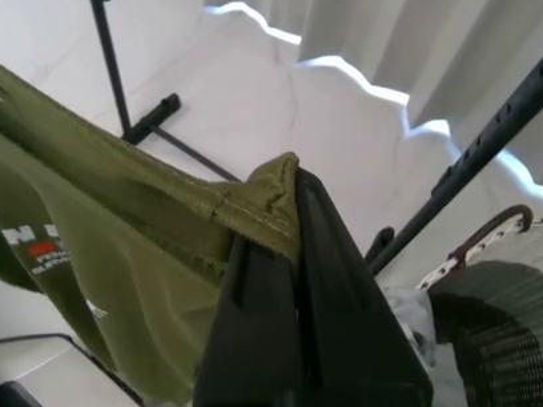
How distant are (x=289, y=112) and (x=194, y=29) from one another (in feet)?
1.550

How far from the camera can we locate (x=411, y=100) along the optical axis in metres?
1.354

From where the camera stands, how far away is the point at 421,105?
130.0 cm

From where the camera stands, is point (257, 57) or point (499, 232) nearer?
point (499, 232)

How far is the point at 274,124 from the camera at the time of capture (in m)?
1.299

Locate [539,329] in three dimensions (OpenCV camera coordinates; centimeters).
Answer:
(53.5, 25.1, 89.2)

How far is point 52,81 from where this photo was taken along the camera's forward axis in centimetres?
126.1

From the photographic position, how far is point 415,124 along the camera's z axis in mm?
1340

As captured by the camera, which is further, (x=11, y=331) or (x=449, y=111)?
(x=449, y=111)

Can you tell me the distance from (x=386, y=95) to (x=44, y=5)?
3.955 feet

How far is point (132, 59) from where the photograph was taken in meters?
1.355

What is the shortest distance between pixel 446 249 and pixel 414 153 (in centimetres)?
31.5

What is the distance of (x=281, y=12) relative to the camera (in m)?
1.436

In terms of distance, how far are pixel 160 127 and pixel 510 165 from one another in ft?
3.455

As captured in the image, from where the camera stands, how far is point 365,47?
52.89 inches

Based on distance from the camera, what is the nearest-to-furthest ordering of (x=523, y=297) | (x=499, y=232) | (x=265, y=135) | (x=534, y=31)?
(x=499, y=232)
(x=523, y=297)
(x=534, y=31)
(x=265, y=135)

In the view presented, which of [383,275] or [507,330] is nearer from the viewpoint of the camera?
[507,330]

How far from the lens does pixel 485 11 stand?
3.364ft

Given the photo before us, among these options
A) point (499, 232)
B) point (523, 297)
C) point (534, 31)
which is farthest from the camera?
point (534, 31)

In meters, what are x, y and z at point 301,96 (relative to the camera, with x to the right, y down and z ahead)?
(0.094, -0.343, 1.375)

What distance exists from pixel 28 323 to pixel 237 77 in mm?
917

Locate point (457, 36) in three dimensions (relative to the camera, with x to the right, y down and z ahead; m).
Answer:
(0.480, -0.434, 1.126)

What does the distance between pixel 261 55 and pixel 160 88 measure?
0.368m
